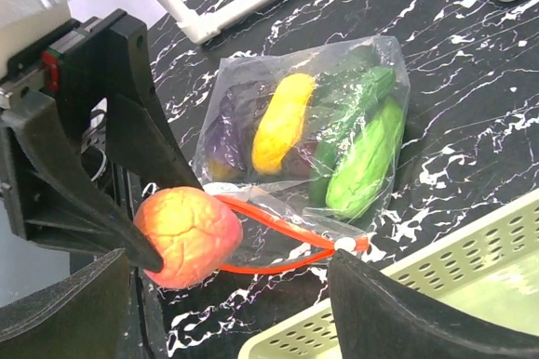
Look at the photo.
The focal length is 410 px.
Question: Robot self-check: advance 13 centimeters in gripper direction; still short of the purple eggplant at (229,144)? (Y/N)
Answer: Y

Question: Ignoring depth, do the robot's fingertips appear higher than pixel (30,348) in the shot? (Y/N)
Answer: Y

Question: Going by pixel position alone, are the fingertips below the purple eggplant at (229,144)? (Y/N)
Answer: Y

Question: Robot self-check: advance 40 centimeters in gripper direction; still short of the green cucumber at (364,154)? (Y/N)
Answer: N

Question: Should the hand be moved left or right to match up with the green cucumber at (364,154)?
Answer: right

